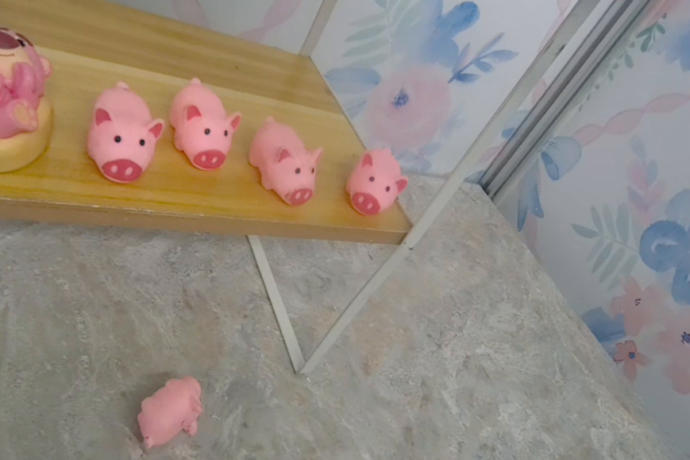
The small pink pig at (203, 125) measures 39 millimeters across.
The direct distance between the rack at (102, 43) and the small pink pig at (203, 125) works out to 108 millimeters.
